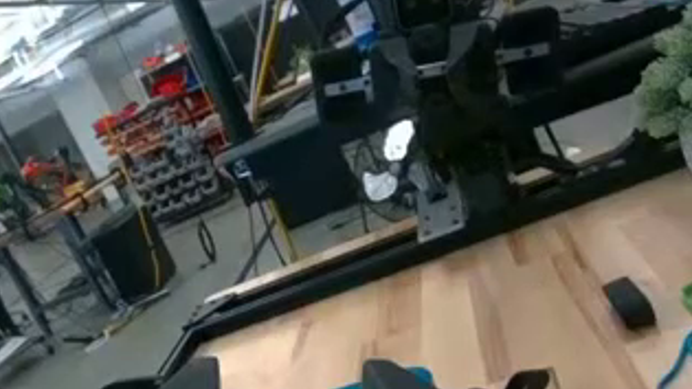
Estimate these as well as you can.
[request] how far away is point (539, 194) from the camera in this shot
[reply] 0.57 m
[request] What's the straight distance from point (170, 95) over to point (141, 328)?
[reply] 1.40 m
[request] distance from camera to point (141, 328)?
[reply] 3.12 m
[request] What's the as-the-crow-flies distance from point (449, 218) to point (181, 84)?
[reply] 3.56 m
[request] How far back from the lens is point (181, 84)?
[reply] 3.95 m
